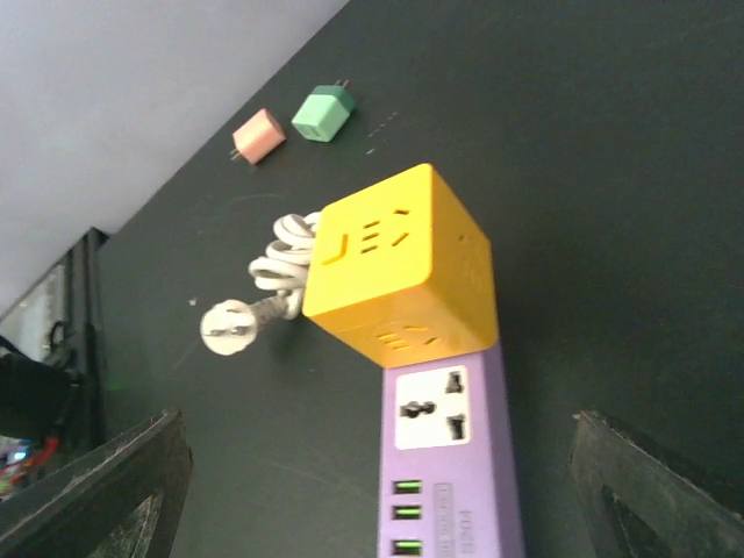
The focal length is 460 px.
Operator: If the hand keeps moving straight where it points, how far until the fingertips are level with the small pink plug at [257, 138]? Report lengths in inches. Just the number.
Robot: 15.3
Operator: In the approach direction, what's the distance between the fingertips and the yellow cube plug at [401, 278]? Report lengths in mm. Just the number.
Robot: 72
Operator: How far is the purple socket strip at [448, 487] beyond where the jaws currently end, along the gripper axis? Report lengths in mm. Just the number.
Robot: 51
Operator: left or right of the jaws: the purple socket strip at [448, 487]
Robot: right
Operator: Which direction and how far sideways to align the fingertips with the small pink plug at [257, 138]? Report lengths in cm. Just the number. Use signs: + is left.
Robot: +11.8
